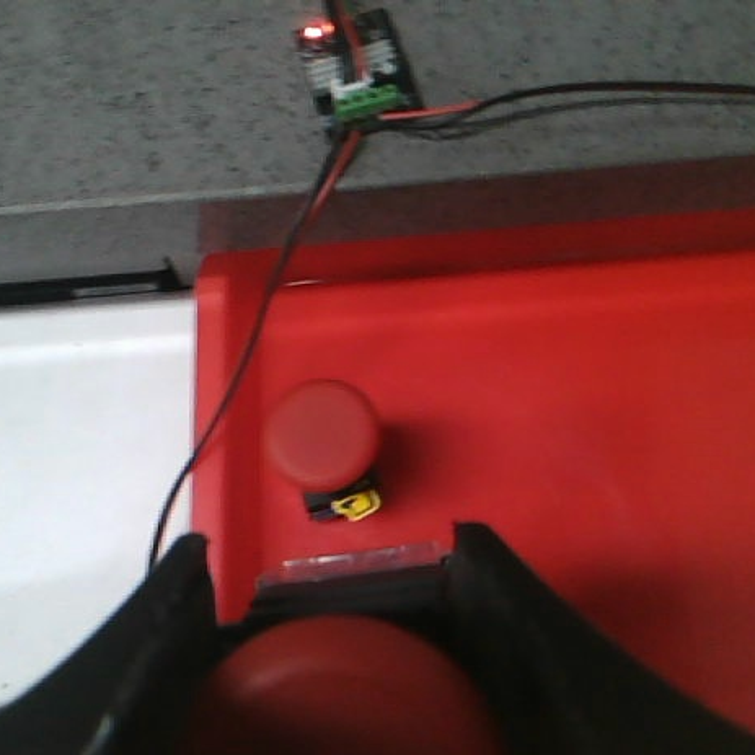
What gripper opening do I need for the red button at (322, 431)? 0.037 m
Need depth of the red button at (322, 431) from the camera. 0.262 m
Guess how far the red tray at (618, 392) is from the lens. 0.333 m
